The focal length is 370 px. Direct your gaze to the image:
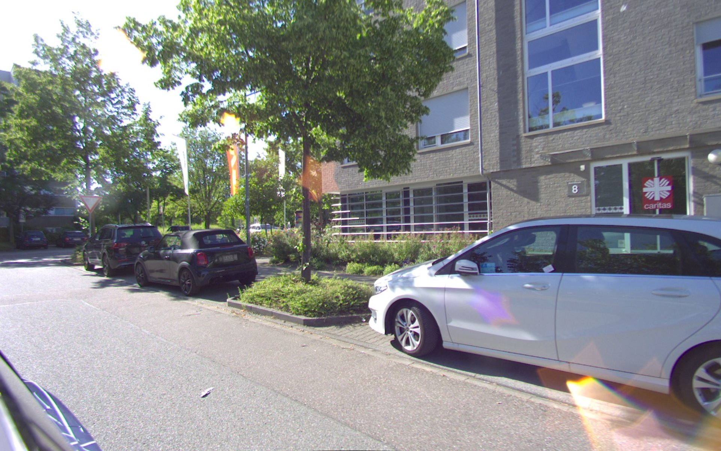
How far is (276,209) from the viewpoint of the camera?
67.1 feet

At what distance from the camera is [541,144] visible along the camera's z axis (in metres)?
10.9

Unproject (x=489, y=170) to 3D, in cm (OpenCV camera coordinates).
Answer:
(427, -165, 1192)

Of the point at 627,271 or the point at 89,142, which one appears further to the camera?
the point at 89,142

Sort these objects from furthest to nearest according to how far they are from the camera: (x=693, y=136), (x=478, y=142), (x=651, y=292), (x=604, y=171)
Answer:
(x=478, y=142) → (x=604, y=171) → (x=693, y=136) → (x=651, y=292)

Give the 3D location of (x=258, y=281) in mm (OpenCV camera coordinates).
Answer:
(-2506, 1436, 9736)

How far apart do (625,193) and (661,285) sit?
8.45 metres

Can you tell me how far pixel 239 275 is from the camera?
8642 mm

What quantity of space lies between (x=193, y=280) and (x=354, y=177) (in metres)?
8.86

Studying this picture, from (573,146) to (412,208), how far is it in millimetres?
5859

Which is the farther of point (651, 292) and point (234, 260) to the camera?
point (234, 260)

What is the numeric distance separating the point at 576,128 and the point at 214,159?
1761 inches

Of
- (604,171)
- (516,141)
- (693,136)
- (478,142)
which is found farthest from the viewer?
(478,142)

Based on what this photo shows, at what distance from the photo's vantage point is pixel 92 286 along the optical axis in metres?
10.00

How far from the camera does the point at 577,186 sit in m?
10.3

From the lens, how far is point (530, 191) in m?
11.1

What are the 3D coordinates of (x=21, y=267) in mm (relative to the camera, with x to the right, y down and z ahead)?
(-13653, 1737, 15345)

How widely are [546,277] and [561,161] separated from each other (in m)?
8.50

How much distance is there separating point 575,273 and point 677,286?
69 centimetres

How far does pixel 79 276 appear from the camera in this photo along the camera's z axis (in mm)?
12525

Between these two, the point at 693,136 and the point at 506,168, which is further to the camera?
the point at 506,168

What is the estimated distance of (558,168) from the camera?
1062 centimetres

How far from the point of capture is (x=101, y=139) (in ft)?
51.0
